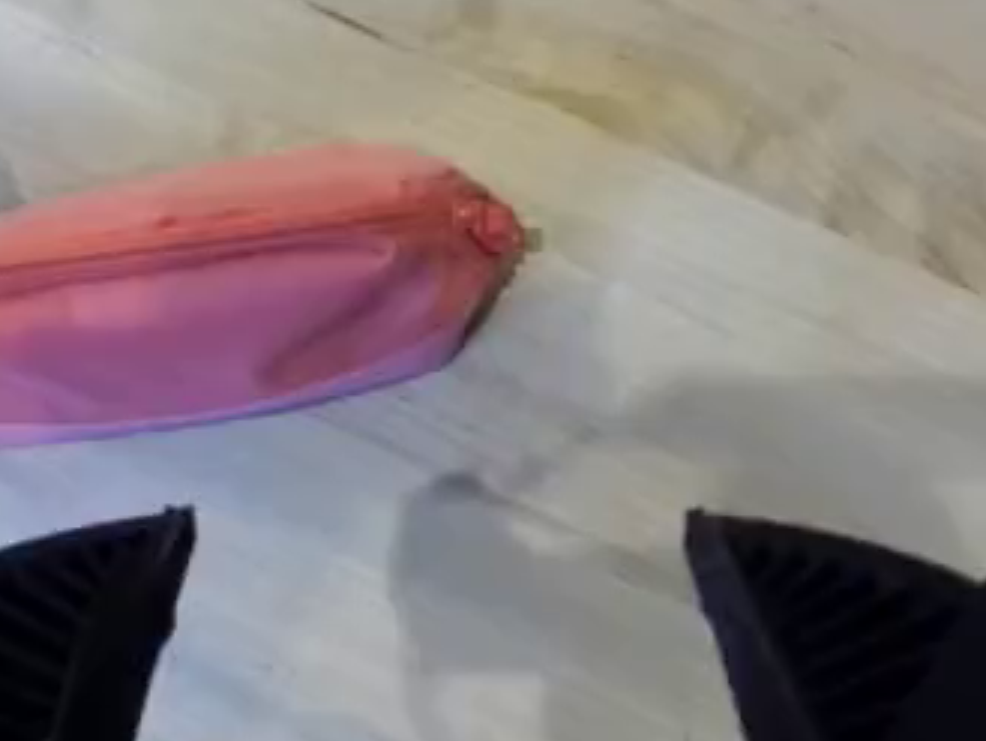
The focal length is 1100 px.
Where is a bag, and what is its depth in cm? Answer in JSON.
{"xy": [241, 289], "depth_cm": 32.4}
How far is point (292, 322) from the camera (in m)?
0.334
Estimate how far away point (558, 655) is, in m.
0.393
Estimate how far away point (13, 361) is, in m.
0.334
